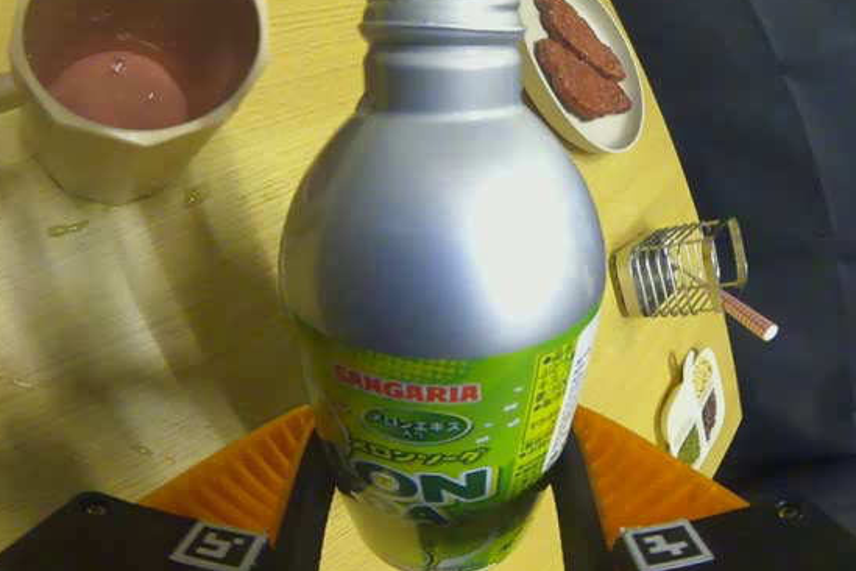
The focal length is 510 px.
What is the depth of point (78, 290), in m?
0.181
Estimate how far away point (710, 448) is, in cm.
49.5
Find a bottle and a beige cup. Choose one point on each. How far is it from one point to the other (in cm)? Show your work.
Bottle: pixel (442, 247), depth ≈ 7.4 cm
Beige cup: pixel (144, 31), depth ≈ 19.0 cm
Difference across the image ≈ 17.2 cm
Depth difference = 19.0 - 7.4 = 11.6 cm
Straight-line distance = √(difference across the image² + depth difference²) = √(17.2² + 11.6²) = 20.7 cm
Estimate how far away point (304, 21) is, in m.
0.295
